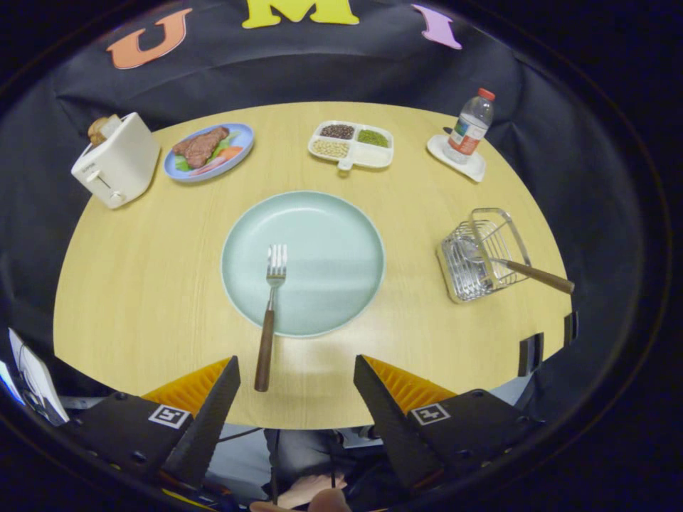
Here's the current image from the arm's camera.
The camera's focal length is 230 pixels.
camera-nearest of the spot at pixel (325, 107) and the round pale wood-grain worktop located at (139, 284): the round pale wood-grain worktop located at (139, 284)
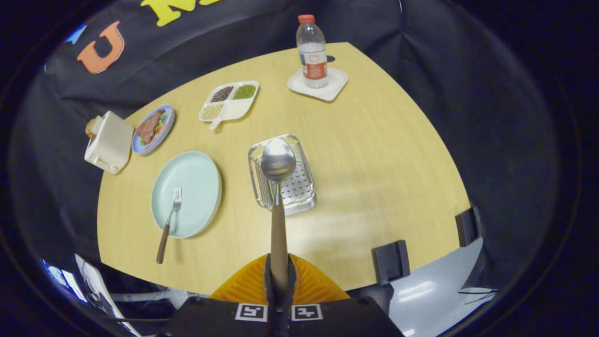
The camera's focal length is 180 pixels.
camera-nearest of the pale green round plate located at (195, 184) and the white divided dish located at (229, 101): the pale green round plate
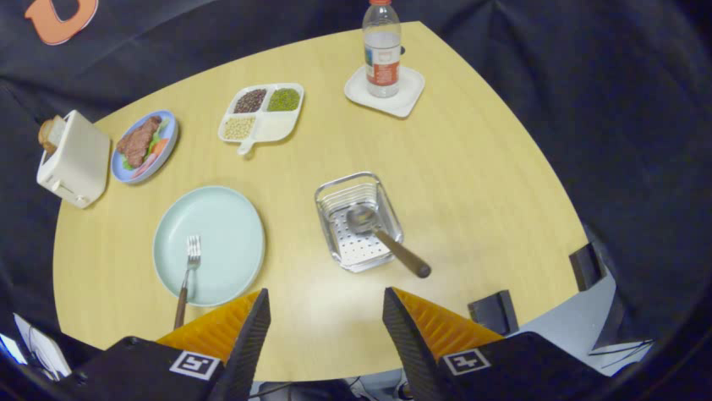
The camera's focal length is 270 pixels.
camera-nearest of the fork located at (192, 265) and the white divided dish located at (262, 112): the fork
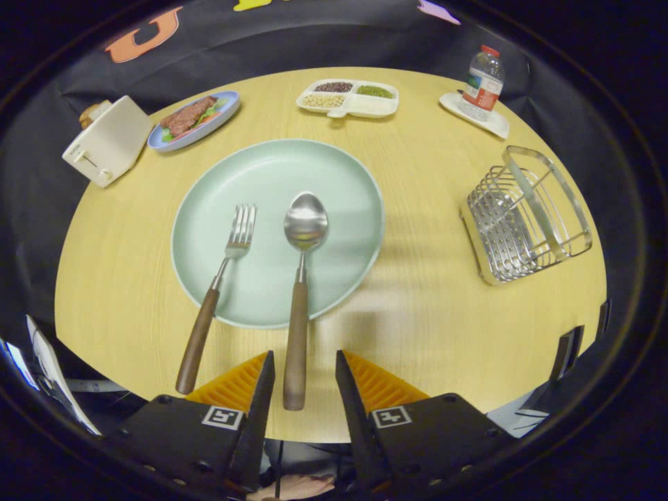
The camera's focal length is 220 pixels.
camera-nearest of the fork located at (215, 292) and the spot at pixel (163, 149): the fork located at (215, 292)
